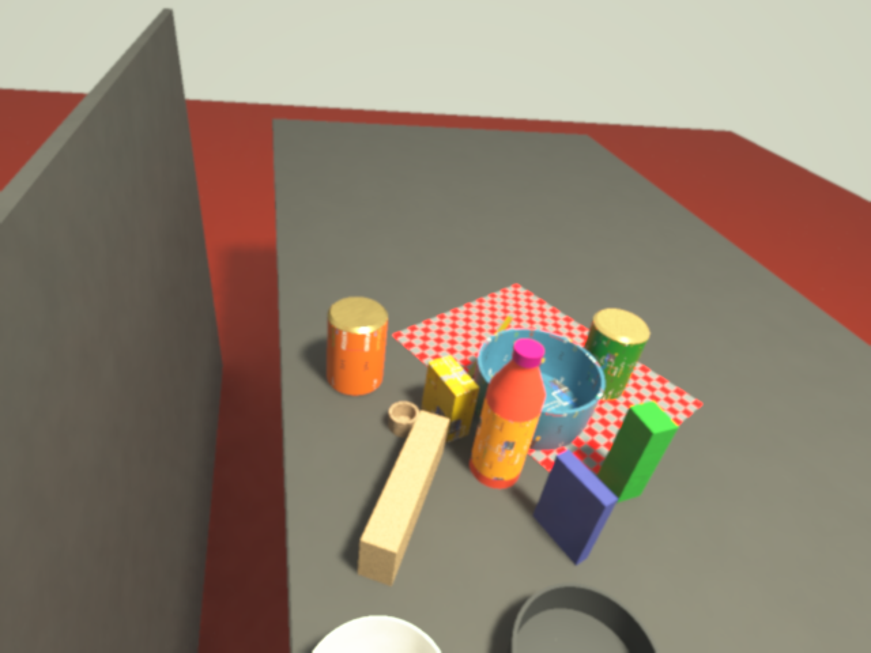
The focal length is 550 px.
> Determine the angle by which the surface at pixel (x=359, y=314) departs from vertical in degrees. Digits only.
90
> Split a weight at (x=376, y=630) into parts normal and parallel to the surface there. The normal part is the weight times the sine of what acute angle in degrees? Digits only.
2
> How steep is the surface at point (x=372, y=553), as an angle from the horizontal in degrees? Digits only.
90
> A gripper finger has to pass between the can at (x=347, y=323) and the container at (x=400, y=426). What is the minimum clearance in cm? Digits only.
4.9
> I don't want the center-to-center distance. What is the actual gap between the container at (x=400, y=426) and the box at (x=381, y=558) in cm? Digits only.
1.5
